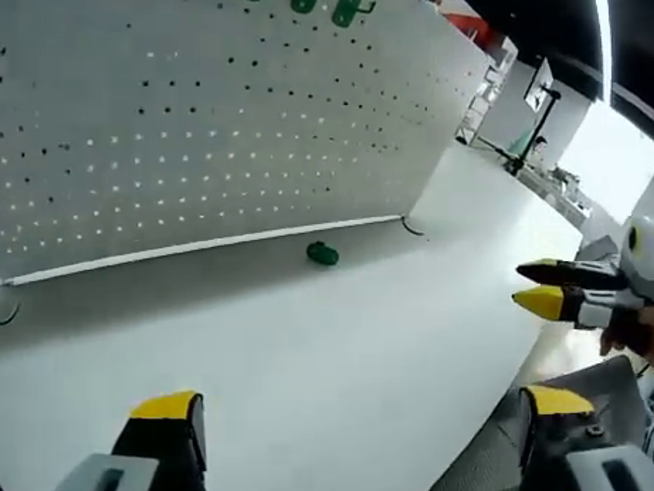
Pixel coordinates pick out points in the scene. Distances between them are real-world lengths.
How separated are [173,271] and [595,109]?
20.596ft

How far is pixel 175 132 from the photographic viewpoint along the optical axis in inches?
9.88

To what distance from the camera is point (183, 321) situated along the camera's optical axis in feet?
0.92

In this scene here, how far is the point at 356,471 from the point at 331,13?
1.437 ft

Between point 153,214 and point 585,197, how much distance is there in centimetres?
476.8

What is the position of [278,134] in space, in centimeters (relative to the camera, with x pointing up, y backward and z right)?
(12.6, -32.2, -5.7)

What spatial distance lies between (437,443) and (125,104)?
443 mm

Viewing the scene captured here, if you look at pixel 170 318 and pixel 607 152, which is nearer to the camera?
pixel 170 318

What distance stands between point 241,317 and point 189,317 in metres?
0.06

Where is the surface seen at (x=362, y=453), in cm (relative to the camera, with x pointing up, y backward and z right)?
(-18.8, -22.4, 2.7)

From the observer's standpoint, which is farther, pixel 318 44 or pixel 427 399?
pixel 427 399

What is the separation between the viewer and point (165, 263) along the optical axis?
1.076ft

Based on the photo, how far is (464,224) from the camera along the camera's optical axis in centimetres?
69.1

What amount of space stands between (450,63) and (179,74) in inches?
14.71

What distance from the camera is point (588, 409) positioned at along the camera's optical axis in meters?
0.06

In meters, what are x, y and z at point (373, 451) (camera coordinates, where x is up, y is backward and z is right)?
(-0.190, -0.227, 0.038)

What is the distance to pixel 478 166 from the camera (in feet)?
4.54

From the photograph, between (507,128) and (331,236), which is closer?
(331,236)

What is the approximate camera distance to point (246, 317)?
1.016 ft

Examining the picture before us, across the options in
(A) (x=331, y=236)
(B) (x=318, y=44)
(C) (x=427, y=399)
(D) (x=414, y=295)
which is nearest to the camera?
(B) (x=318, y=44)

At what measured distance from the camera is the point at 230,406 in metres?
0.23

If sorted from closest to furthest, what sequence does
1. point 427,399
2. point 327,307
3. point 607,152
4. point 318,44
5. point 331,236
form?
point 318,44 < point 427,399 < point 327,307 < point 331,236 < point 607,152

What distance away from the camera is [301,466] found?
0.20m
